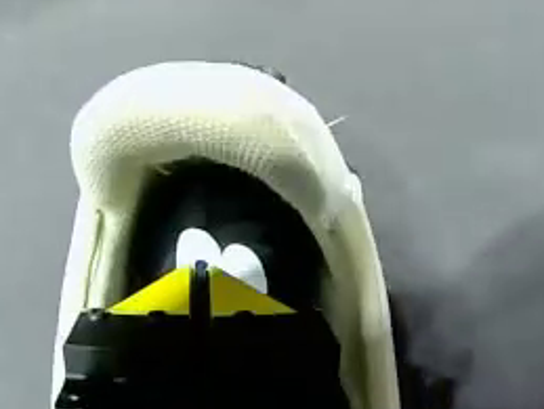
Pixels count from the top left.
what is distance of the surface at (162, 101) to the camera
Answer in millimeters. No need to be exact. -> 66 millimetres.
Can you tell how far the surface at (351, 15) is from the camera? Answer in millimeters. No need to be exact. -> 189 millimetres.
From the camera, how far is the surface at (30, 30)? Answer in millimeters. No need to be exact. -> 188 millimetres.
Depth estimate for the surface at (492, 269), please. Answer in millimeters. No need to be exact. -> 176 millimetres.
